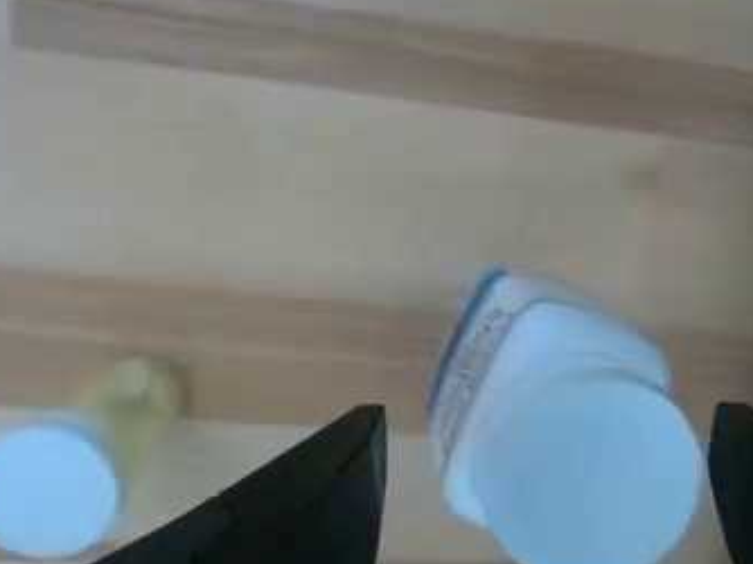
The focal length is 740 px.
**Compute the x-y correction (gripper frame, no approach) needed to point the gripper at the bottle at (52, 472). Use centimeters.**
left 9.9cm / down 2.8cm

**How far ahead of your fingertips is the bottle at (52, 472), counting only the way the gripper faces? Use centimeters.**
roughly 3.2cm

